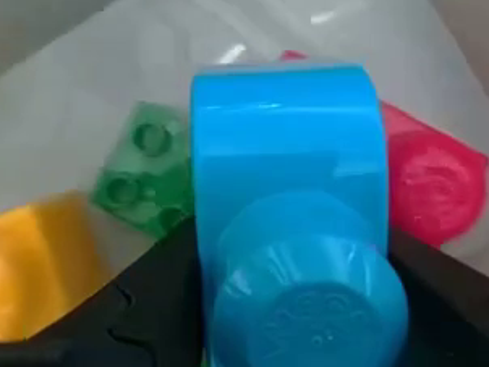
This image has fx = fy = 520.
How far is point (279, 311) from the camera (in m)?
0.071
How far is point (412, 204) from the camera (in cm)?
12.2
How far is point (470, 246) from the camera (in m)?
0.154
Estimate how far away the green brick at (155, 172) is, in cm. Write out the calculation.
Actual size ≈ 3.3 cm
Endpoints: (128, 224), (184, 118)
Size in the image = sqrt((184 - 128)^2 + (224 - 118)^2) = 120 px
Depth = focal length * actual size / size in the image = 520 * 3.3 / 120 = 14.3 cm
